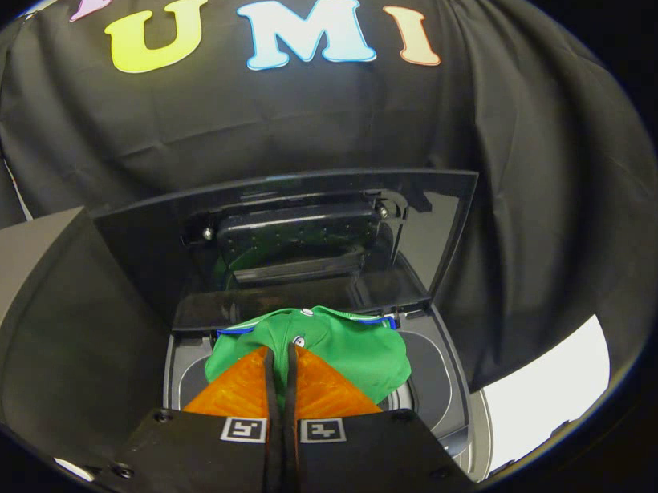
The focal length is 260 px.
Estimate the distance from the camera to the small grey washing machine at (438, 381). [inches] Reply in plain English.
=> Roughly 10.6 inches.
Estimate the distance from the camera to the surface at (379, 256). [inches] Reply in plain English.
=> Roughly 10.7 inches.
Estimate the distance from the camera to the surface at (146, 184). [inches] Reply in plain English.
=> Roughly 25.3 inches.
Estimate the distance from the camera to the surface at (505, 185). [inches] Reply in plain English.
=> Roughly 26.2 inches.
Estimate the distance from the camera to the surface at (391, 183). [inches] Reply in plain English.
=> Roughly 8.8 inches.
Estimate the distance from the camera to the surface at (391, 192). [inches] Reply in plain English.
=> Roughly 9.0 inches.
